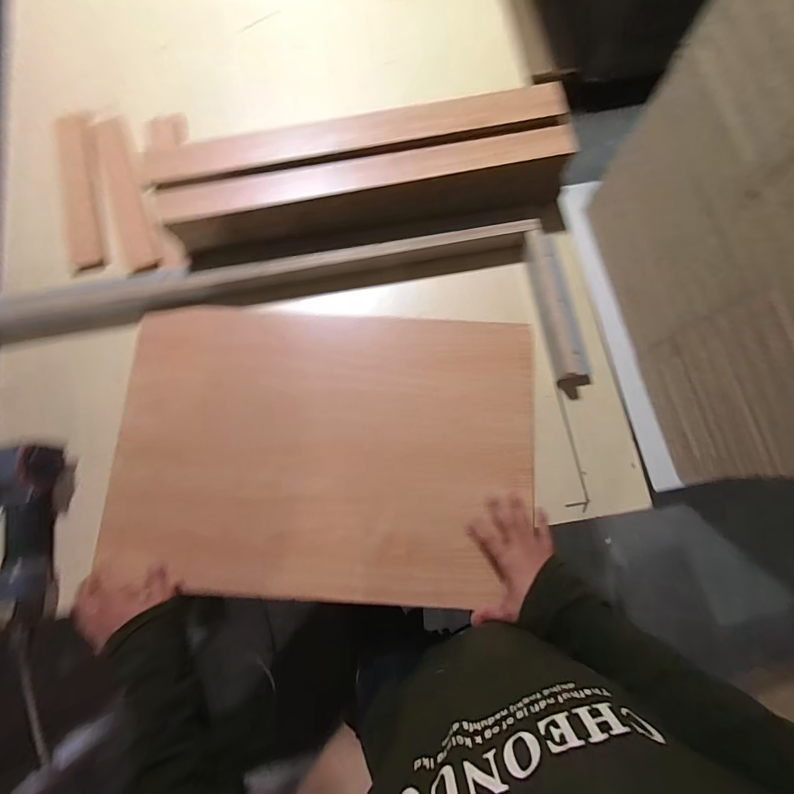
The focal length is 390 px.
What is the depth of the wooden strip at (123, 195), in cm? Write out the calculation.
Edge pixels: (107, 118), (147, 271)
True size ≈ 26.2 cm
Size in pixels = √((147 − 107)² + (271 − 118)²) = 158 px
Depth = focal length × true size ÷ size in pixels = 390 × 26.2 ÷ 158 = 64.7 cm
